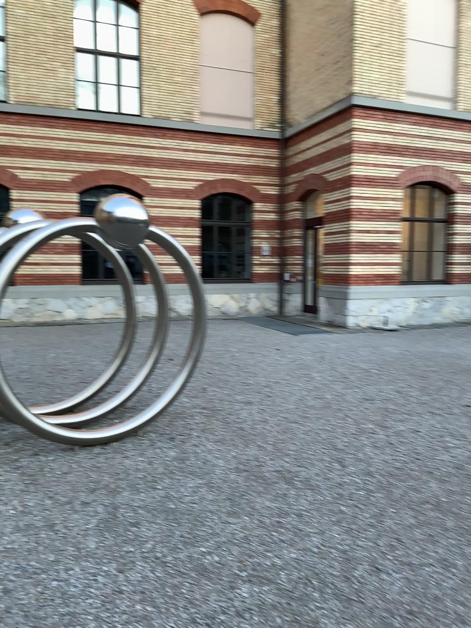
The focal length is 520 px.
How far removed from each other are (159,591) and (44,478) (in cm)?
163

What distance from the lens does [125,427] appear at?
479 cm

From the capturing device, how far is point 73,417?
483 cm

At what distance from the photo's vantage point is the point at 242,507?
134 inches

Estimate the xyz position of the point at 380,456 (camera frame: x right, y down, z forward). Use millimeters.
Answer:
(1194, 1222, 4277)

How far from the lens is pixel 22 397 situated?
4.96m

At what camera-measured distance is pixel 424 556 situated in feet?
9.47

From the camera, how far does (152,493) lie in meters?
3.60

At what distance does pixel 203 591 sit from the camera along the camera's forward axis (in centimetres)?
256

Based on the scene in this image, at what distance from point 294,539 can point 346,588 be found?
481 mm

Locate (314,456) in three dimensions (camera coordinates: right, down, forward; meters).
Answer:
(0.65, 1.22, 4.28)

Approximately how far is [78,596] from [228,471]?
163 cm

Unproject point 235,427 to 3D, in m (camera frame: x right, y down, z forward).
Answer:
(0.01, 1.13, 4.93)

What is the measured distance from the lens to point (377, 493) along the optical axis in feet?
12.0

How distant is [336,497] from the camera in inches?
140
